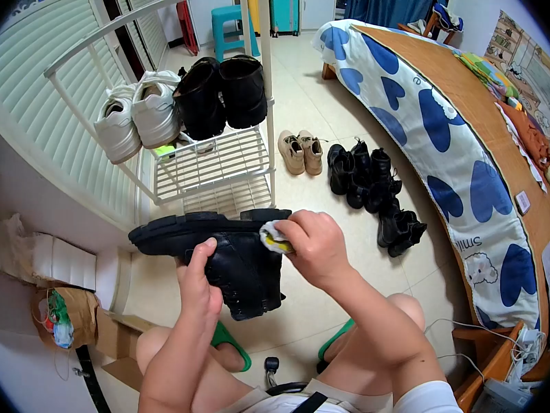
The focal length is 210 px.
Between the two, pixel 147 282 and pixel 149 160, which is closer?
pixel 147 282

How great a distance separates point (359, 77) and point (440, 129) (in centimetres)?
53.4

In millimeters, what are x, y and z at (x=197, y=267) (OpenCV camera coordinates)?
(-101, 80, 255)

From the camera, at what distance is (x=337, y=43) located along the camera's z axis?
0.90m

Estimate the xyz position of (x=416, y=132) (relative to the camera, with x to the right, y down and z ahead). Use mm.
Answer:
(604, -312, 712)

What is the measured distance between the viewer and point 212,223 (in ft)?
0.92

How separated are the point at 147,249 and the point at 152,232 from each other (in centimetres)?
3.5

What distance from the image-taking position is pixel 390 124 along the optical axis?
853 millimetres

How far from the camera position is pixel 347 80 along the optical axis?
0.98 metres

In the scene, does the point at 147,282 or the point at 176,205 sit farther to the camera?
the point at 176,205

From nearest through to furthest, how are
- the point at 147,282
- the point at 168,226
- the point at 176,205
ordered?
the point at 168,226 < the point at 147,282 < the point at 176,205

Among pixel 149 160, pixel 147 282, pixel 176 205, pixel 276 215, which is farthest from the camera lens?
pixel 149 160

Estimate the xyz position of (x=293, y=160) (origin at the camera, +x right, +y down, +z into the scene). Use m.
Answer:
(0.077, -0.191, 0.869)

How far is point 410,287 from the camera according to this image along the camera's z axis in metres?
0.70

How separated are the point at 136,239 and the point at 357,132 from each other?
1101 mm

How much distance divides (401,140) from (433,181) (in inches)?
9.63

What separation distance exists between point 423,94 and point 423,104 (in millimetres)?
44

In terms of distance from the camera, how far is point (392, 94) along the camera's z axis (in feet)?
2.50

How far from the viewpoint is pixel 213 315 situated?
0.26 meters

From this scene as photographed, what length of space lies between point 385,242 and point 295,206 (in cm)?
39.7

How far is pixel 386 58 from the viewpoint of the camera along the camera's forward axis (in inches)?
27.25

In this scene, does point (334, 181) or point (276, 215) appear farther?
point (334, 181)

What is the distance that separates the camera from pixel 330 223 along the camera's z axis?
0.29 metres
